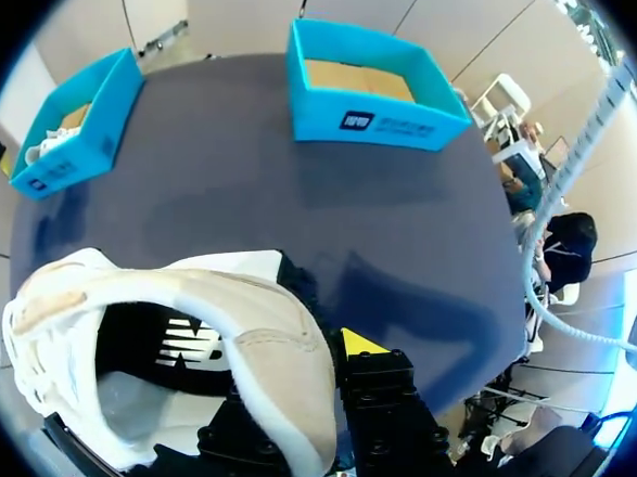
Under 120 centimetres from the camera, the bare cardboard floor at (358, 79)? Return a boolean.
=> True
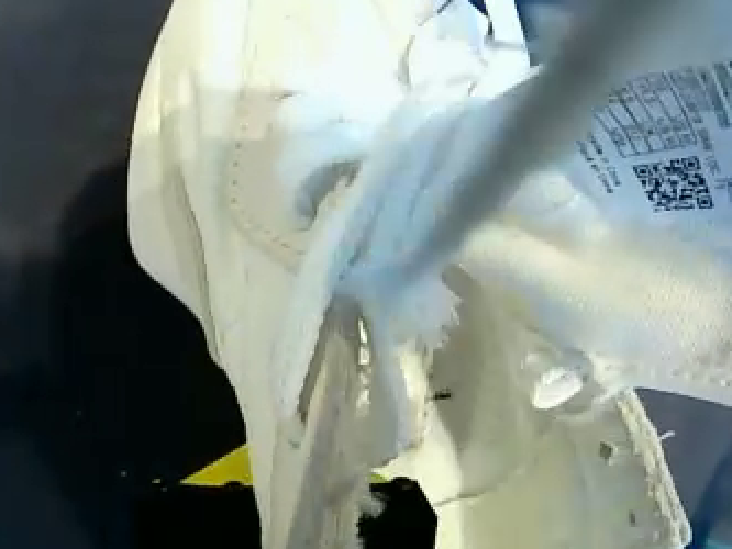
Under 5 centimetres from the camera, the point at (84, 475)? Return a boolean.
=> False
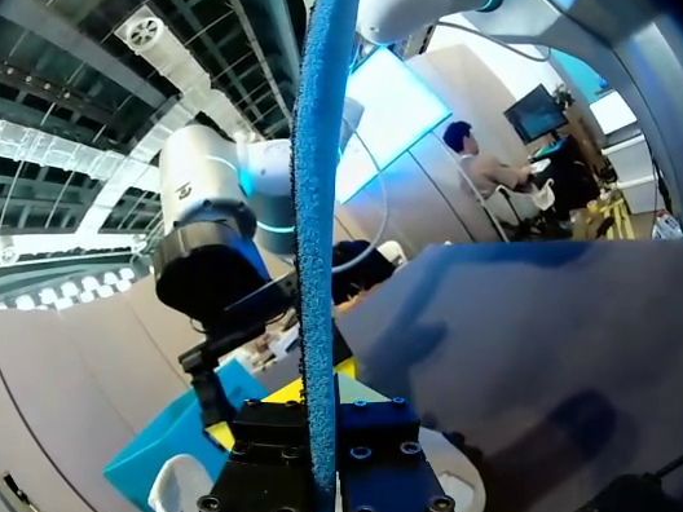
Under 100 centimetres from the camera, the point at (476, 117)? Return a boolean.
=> False
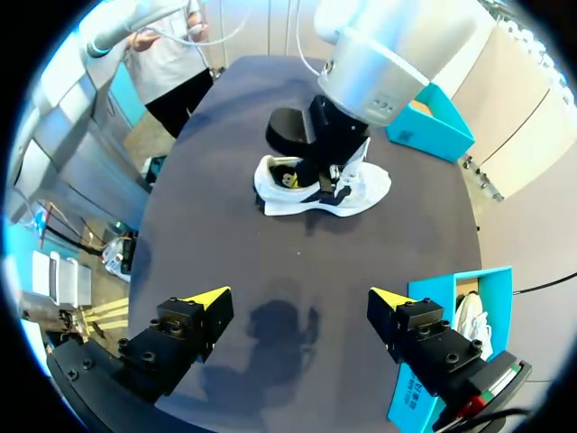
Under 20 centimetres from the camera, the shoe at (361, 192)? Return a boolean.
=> False
